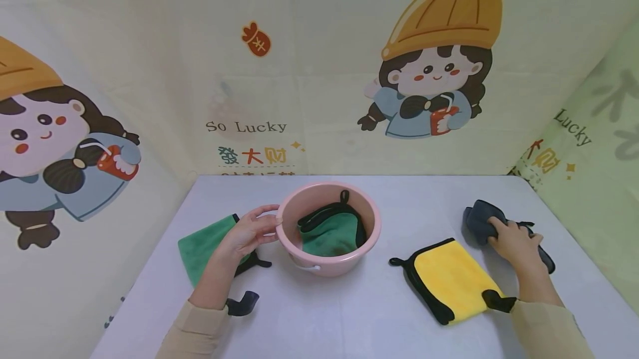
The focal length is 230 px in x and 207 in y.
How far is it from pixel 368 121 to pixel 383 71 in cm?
13.2

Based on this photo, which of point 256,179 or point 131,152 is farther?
point 256,179

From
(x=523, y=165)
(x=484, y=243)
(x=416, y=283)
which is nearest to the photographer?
(x=416, y=283)

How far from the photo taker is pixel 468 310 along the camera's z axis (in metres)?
0.43

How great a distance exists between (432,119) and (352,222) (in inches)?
13.45

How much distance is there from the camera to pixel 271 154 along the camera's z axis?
2.199ft

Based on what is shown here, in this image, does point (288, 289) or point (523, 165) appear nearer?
point (288, 289)

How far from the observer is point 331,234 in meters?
0.51

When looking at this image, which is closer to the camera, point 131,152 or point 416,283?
point 416,283

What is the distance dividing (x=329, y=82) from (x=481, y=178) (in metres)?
0.54

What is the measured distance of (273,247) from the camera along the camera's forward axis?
55.0 centimetres

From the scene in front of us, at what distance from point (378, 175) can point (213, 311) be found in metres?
0.57

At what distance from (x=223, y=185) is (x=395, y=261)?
0.54m

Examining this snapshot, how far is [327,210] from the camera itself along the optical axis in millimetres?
528

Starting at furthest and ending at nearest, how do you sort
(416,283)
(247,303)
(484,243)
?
(484,243)
(416,283)
(247,303)

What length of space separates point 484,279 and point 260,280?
459mm

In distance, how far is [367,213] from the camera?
45.8 centimetres

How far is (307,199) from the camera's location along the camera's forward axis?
1.604 ft

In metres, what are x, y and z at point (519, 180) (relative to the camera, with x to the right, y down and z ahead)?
(0.576, 0.004, 0.667)

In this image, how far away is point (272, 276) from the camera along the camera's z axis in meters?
0.50

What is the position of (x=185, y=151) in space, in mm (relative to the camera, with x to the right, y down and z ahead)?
(-377, -86, 643)

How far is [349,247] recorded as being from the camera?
1.485 feet

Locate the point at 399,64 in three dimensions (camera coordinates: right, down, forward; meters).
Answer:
(0.162, -0.262, 0.473)
